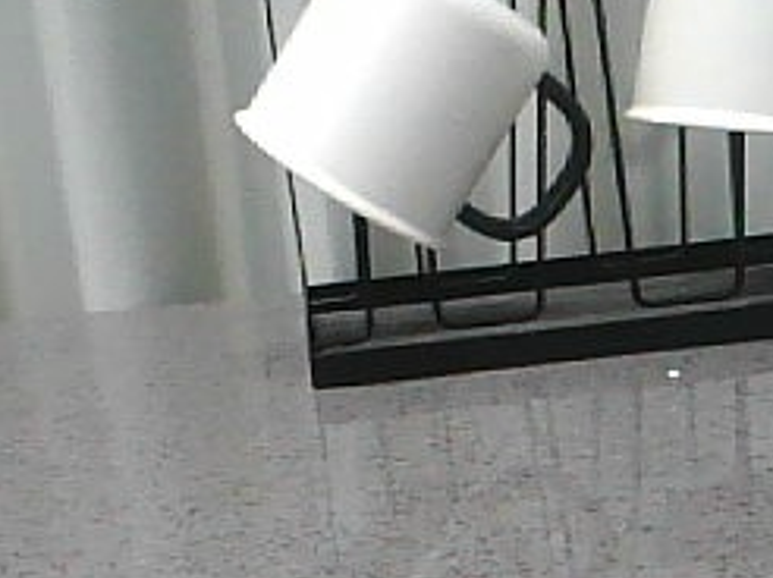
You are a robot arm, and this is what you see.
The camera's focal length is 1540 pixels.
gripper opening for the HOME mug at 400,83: 85 millimetres
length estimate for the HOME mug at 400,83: 125 millimetres
